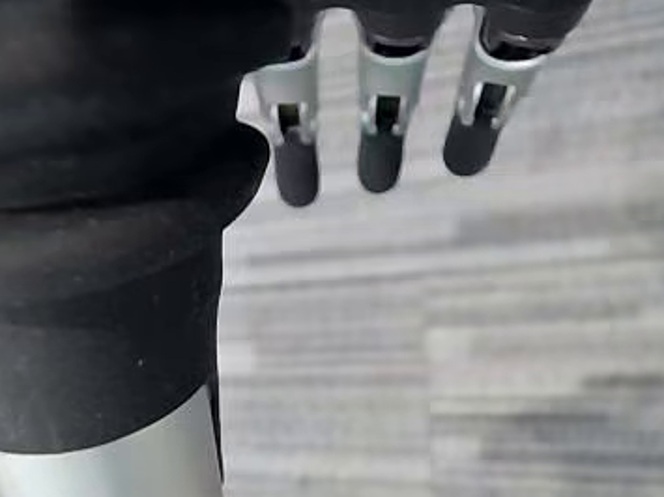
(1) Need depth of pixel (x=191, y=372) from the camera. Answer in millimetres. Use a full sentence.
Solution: In camera coordinates, pixel (x=191, y=372) has a depth of 78 millimetres.
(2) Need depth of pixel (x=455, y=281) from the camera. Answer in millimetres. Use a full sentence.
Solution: In camera coordinates, pixel (x=455, y=281) has a depth of 561 millimetres.
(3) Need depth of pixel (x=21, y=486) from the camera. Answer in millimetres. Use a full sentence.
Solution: In camera coordinates, pixel (x=21, y=486) has a depth of 73 millimetres.
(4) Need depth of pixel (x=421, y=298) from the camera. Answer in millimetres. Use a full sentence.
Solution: In camera coordinates, pixel (x=421, y=298) has a depth of 569 millimetres.
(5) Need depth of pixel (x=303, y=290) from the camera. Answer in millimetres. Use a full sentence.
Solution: In camera coordinates, pixel (x=303, y=290) has a depth of 612 millimetres.
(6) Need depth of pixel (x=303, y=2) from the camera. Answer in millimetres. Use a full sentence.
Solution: In camera coordinates, pixel (x=303, y=2) has a depth of 89 millimetres.
